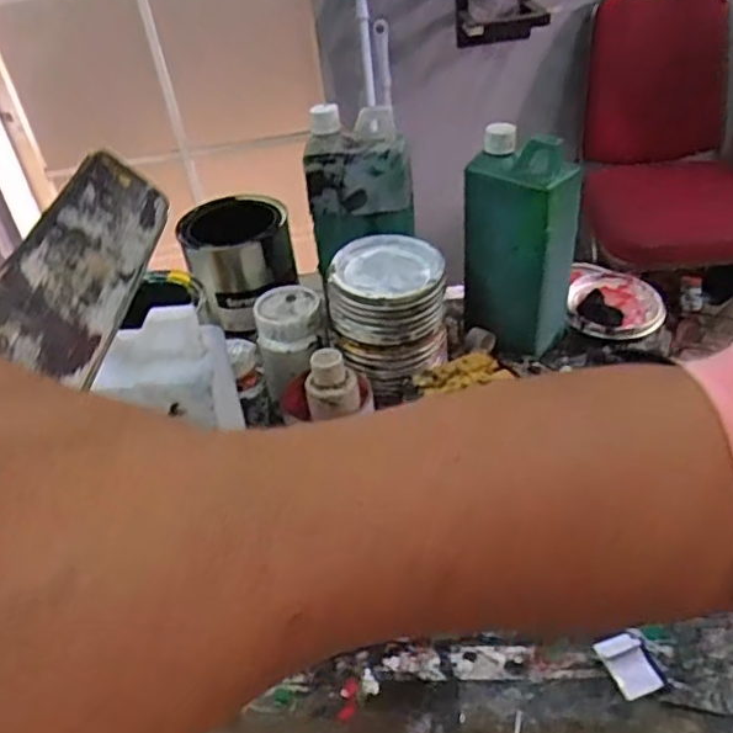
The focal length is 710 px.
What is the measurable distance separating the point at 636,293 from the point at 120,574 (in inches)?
30.03

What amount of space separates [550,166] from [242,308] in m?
0.317

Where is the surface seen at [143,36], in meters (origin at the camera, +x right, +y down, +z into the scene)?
(-0.580, -0.858, 1.827)

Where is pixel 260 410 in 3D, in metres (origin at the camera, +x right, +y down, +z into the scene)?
(-0.091, 0.038, 0.605)

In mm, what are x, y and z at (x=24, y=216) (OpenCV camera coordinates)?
(-999, -438, 2037)

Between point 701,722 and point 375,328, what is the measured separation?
365 millimetres

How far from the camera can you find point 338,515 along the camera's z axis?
0.128 m

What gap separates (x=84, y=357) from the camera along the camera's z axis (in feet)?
0.560

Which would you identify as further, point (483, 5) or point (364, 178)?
point (483, 5)

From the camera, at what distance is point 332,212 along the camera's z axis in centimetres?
66.2

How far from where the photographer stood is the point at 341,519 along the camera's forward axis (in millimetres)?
128

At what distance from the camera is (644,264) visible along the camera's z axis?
1603 millimetres

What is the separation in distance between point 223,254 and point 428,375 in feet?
0.732

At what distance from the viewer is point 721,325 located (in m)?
1.976

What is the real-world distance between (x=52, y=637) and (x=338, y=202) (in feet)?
1.965

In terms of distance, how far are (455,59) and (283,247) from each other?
120.6 centimetres

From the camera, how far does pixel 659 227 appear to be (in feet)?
4.790

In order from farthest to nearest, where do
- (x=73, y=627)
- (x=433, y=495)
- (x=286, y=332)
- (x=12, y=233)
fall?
(x=12, y=233)
(x=286, y=332)
(x=433, y=495)
(x=73, y=627)

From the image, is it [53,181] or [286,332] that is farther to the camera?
[53,181]

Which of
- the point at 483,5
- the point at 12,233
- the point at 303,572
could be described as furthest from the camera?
the point at 12,233

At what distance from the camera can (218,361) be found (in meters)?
0.451

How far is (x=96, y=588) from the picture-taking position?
3.71 inches

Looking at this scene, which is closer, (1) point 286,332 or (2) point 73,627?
(2) point 73,627
